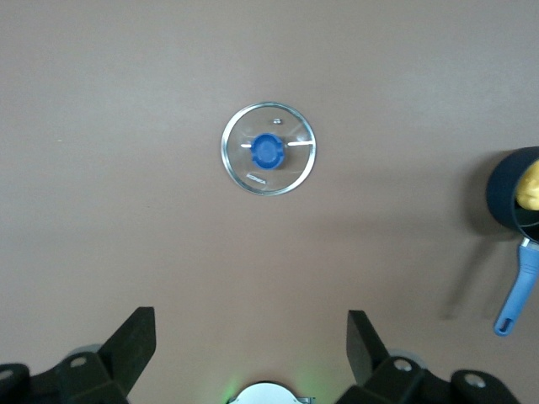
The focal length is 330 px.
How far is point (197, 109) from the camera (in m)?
0.599
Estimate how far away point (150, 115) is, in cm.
60.4
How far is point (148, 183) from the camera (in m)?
0.632
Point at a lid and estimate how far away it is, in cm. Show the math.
Position in the image: (290, 164)
Opposite edges: (221, 148), (316, 148)
Size in pixels = 316 - 221 = 95 px
Physical size: about 17.7 cm
Distance from the camera = focal length * physical size / size in pixels = 330 * 17.7 / 95 = 61.5 cm
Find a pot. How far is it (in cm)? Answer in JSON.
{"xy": [503, 198], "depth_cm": 55.8}
